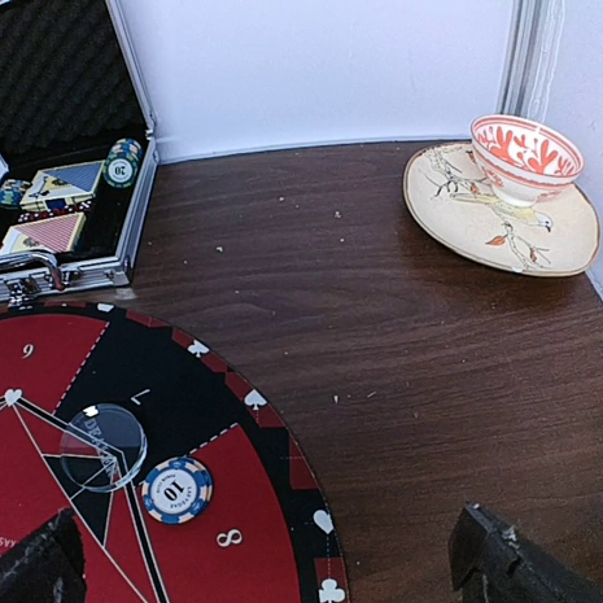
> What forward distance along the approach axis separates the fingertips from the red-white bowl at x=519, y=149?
approx. 0.353 m
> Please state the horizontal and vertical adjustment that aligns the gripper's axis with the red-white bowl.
right by 0.260 m, then up by 0.083 m
